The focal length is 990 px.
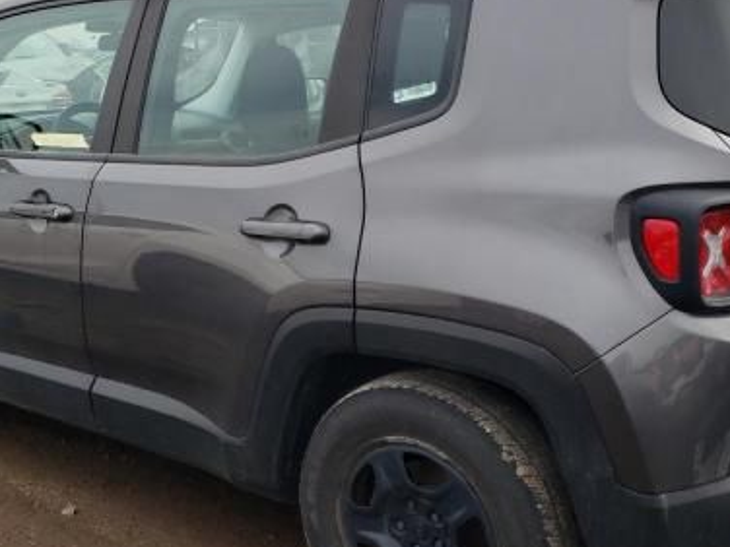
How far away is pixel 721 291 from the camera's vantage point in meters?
2.06

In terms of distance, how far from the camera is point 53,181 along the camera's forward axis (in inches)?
120

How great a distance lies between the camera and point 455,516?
7.74 ft

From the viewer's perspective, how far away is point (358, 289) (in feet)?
7.72

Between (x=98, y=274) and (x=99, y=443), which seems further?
(x=99, y=443)

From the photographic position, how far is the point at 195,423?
2791mm

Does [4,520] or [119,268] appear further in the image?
[4,520]

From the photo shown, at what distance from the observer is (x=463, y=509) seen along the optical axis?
2346mm

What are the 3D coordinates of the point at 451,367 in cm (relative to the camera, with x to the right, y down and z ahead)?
(20, 21, 227)

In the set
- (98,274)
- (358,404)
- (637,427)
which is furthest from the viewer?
(98,274)

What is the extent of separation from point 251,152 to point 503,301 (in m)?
0.89

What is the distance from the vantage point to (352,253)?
2.37 m

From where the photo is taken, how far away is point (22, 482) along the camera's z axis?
3.66m

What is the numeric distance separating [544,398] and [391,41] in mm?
974

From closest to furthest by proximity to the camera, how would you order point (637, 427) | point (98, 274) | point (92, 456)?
point (637, 427) < point (98, 274) < point (92, 456)

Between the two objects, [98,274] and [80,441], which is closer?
[98,274]

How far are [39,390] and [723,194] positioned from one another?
2.22 m

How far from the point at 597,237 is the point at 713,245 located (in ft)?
0.77

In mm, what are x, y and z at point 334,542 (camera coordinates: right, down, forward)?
(-78, 694, 2566)

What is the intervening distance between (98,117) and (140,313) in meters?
0.66

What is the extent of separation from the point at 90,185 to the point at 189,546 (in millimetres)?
1189

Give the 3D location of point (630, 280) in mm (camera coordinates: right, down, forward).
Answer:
(542, 14, 2034)

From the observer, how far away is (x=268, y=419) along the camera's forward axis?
8.53ft
